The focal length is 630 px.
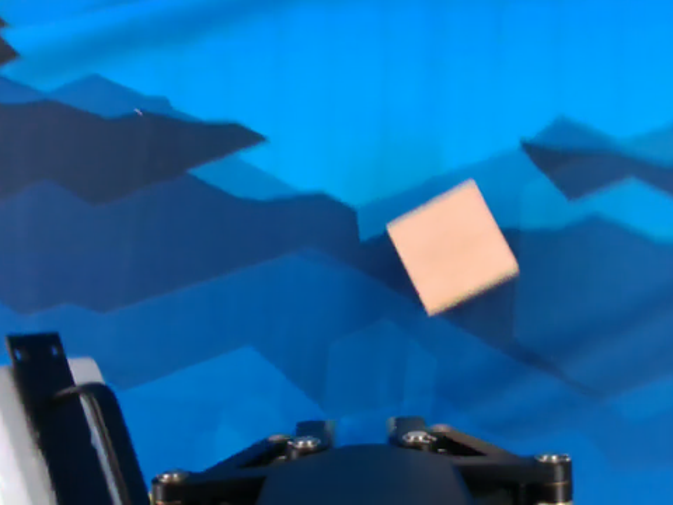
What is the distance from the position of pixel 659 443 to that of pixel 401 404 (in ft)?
0.550

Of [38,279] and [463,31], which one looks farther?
[38,279]

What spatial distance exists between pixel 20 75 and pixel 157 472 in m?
0.329

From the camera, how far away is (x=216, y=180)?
1.579 feet

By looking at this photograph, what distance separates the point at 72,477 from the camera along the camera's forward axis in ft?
1.034

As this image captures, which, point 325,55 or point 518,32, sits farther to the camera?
point 325,55

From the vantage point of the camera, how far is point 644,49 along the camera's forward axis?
0.416 m

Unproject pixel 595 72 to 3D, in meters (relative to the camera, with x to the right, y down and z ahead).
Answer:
(0.175, -0.122, 0.423)

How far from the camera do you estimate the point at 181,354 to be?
0.480 metres

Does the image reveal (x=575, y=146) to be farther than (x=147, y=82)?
No

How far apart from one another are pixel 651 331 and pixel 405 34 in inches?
10.39

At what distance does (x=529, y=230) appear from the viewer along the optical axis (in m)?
0.426

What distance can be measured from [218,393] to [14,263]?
0.198 meters

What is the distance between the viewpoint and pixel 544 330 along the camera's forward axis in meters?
0.419

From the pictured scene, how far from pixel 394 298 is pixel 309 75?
175 mm

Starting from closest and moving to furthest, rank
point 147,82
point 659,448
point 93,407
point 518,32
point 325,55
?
point 93,407
point 659,448
point 518,32
point 325,55
point 147,82

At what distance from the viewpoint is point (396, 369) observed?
44.0 centimetres

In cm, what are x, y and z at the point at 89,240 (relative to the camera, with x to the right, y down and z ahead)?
(-19.1, -0.9, 50.3)

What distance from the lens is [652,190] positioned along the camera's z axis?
16.10 inches

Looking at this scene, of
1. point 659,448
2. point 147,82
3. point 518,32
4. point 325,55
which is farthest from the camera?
point 147,82

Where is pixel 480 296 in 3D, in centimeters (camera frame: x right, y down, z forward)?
(9.9, 3.0, 43.0)

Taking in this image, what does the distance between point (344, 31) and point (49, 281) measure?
0.297 metres

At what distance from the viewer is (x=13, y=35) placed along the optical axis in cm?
52.3
